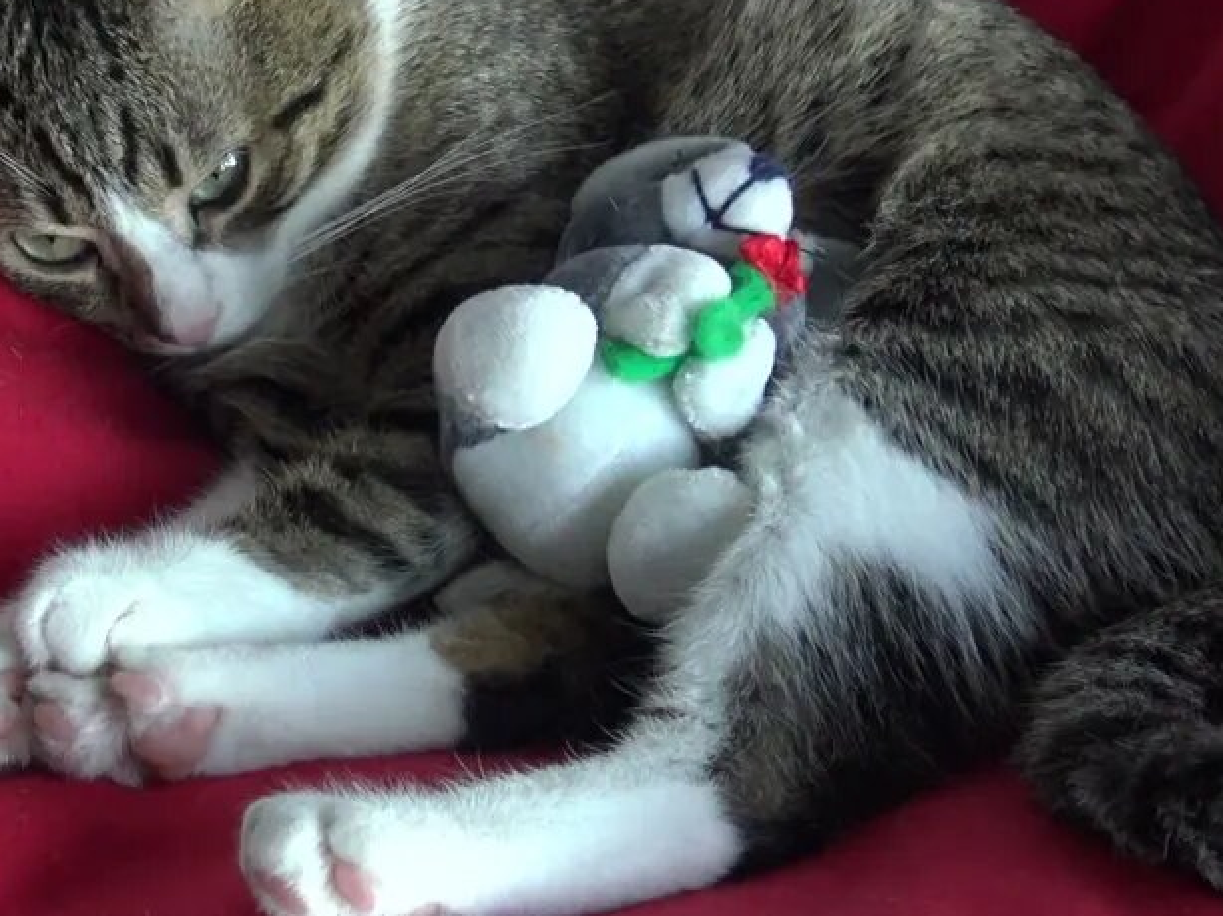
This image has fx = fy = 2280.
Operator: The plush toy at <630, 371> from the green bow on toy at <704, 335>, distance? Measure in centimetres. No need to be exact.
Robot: Roughly 2 centimetres in a straight line.
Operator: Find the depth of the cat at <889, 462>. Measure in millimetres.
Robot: About 530 millimetres from the camera.
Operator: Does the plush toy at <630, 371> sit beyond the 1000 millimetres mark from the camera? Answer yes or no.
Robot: No.
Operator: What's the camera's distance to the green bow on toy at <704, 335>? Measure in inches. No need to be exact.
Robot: The camera is 21 inches from the green bow on toy at <704, 335>.
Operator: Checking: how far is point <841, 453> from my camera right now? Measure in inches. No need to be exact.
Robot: Roughly 21 inches.
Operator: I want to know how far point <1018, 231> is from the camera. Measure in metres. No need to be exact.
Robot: It's roughly 0.58 metres from the lens.
